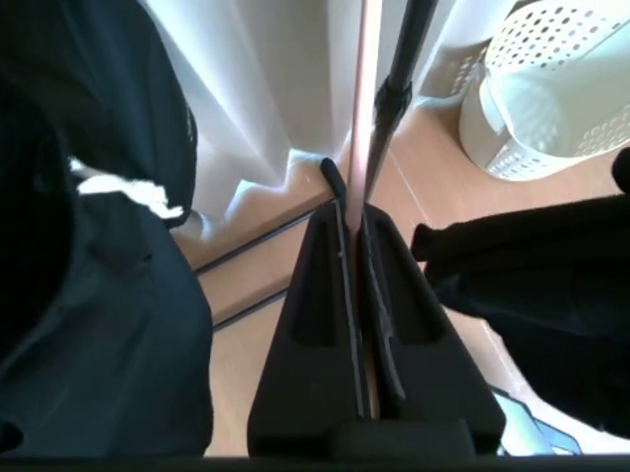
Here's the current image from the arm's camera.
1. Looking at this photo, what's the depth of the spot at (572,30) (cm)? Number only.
106
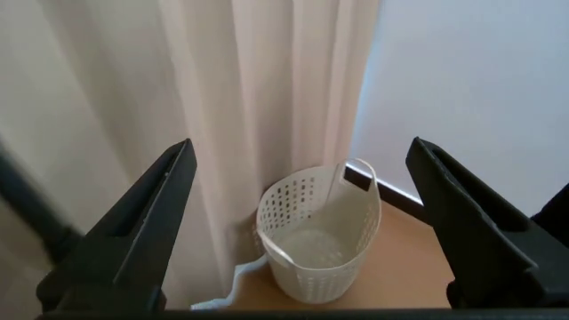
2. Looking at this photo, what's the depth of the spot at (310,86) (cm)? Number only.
89
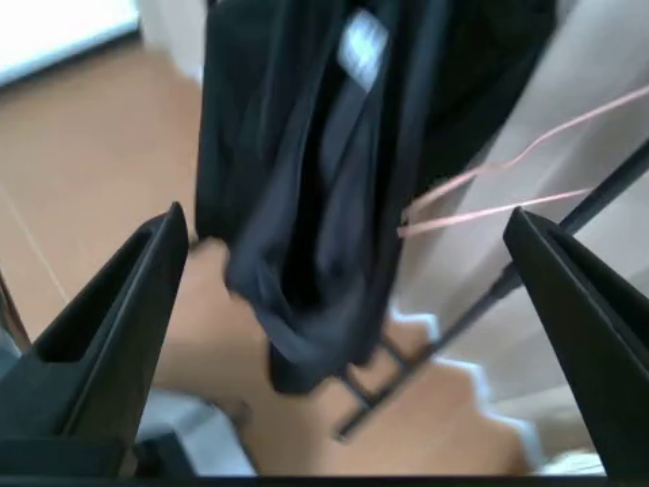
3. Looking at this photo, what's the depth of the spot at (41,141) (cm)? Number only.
163
